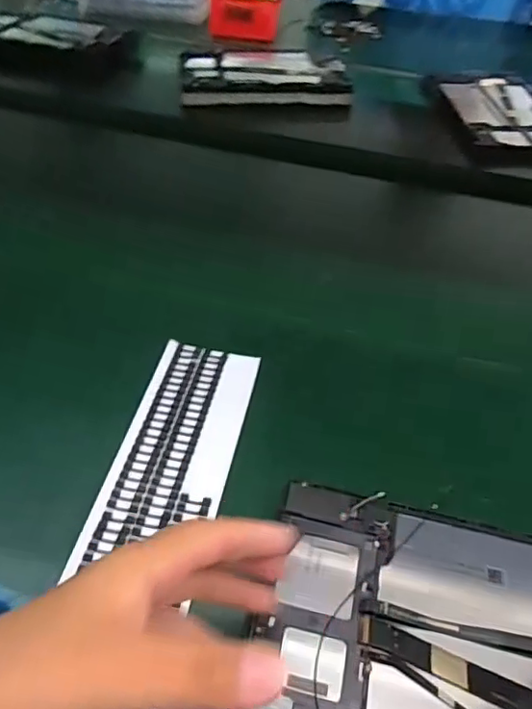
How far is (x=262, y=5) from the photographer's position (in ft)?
3.054

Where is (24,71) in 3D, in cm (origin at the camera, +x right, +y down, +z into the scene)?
(-37.4, -43.8, 86.8)

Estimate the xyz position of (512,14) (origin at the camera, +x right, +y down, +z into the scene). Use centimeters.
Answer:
(50.4, -69.6, 115.5)

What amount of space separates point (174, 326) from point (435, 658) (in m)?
0.693

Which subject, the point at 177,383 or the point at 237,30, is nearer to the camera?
the point at 177,383

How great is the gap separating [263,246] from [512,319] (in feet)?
1.340

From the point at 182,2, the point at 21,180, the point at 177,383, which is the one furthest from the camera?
the point at 182,2

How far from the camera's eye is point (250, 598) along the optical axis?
244 mm

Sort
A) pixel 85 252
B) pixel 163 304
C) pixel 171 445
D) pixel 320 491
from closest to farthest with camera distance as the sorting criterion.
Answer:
pixel 320 491 < pixel 171 445 < pixel 85 252 < pixel 163 304

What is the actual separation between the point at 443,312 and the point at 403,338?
0.075m

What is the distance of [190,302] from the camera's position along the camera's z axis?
0.908 meters

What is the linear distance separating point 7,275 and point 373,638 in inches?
24.92

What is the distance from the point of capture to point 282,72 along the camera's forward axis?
0.840 meters

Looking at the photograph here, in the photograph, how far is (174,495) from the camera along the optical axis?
35.1cm

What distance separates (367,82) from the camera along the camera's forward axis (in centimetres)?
114.9

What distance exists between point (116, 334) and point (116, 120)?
309 millimetres

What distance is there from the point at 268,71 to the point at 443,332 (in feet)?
1.567

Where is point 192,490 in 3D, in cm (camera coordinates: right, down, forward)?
(-4.6, 8.6, 35.4)

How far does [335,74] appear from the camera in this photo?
0.827 metres

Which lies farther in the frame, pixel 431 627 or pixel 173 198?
pixel 173 198

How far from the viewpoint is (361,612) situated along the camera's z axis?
0.294 m

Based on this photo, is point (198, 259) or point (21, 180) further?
point (198, 259)

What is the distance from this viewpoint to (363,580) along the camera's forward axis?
0.307 m
